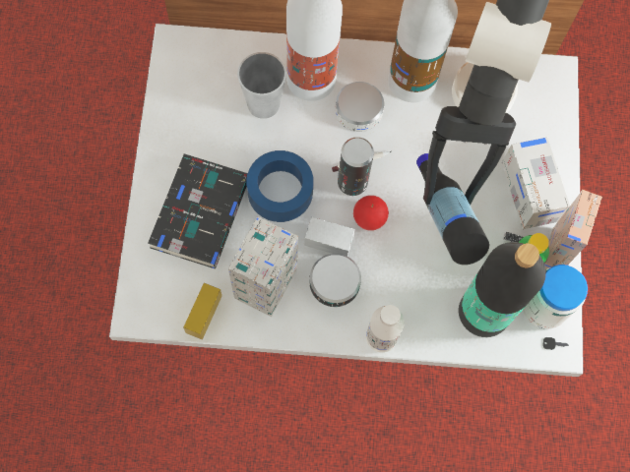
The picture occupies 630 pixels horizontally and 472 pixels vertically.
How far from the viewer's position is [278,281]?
1.49m

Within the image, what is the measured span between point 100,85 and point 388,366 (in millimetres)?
1059

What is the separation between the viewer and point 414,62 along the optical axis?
159.8 centimetres

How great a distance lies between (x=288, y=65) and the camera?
165.8cm

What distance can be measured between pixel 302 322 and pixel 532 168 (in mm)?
458

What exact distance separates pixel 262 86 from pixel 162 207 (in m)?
0.29

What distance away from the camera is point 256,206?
1.62 m

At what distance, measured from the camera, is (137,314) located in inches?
62.65

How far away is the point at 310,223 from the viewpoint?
1609 millimetres

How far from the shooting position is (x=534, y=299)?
1.53 meters

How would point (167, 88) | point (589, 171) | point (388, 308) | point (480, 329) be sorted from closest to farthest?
1. point (388, 308)
2. point (480, 329)
3. point (167, 88)
4. point (589, 171)

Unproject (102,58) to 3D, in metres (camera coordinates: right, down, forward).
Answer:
(-0.569, -0.476, 2.590)

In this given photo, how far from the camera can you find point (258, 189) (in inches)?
63.68

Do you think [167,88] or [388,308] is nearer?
[388,308]

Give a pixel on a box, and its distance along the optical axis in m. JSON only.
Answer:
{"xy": [573, 229], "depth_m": 1.468}

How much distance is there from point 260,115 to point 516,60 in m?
0.54

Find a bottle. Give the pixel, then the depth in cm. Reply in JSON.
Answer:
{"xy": [455, 218], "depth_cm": 143.3}

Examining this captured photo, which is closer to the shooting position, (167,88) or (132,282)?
(132,282)

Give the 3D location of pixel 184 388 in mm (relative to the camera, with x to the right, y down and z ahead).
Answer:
(-311, 365, 2306)
